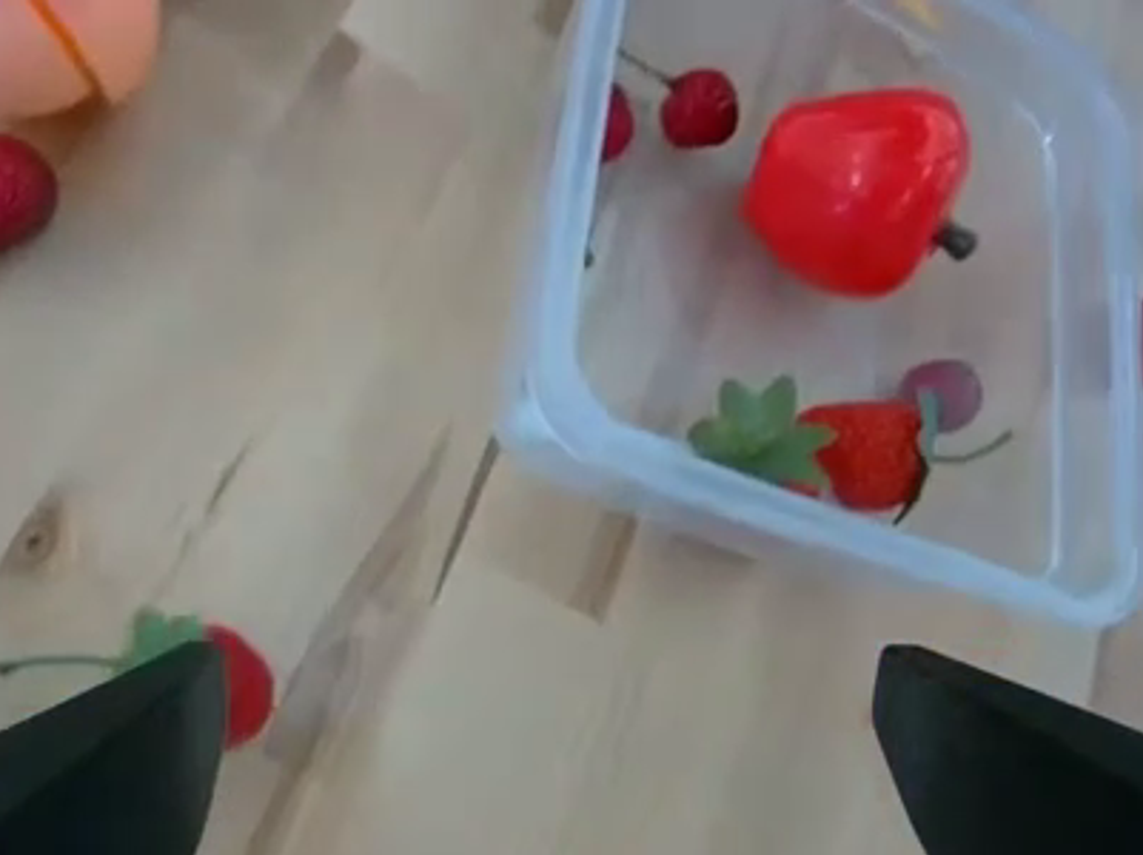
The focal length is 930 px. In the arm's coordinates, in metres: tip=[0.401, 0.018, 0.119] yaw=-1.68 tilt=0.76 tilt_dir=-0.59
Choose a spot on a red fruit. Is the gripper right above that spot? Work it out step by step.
Red fruit: pixel (859, 186)
Going straight down, the gripper lands at: (320, 747)
Gap right in the picture ≈ 0.126 m
Gap up in the picture ≈ 0.147 m
Picture right, in the arm's axes = (cos(yaw), sin(yaw)) = (cos(-1.68), sin(-1.68)) = (-0.109, -0.994)
Picture up, in the arm's axes = (-sin(yaw), cos(yaw)) = (0.994, -0.109)
Move = gap right * picture right + gap up * picture up = 0.126 * (-0.109, -0.994) + 0.147 * (0.994, -0.109) = (0.132, -0.141) m
New position = tip + move = (0.401, 0.018) + (0.132, -0.141) = (0.533, -0.123) m
Length of the move = sqrt(0.132^2 + (-0.141)^2) = 0.193 m
Lined up (within 0.02 m)? 0.193 >= 0.02, so no
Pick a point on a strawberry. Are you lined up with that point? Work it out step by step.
Strawberry: pixel (850, 451)
Going straight down, the gripper lands at: (320, 747)
Gap right in the picture ≈ 0.138 m
Gap up in the picture ≈ 0.083 m
Picture right, in the arm's axes = (cos(yaw), sin(yaw)) = (cos(-1.68), sin(-1.68)) = (-0.109, -0.994)
Picture up, in the arm's axes = (-sin(yaw), cos(yaw)) = (0.994, -0.109)
Move = gap right * picture right + gap up * picture up = 0.138 * (-0.109, -0.994) + 0.083 * (0.994, -0.109) = (0.067, -0.146) m
New position = tip + move = (0.401, 0.018) + (0.067, -0.146) = (0.468, -0.128) m
Length of the move = sqrt(0.067^2 + (-0.146)^2) = 0.161 m
Lined up (within 0.02 m)? 0.161 >= 0.02, so no
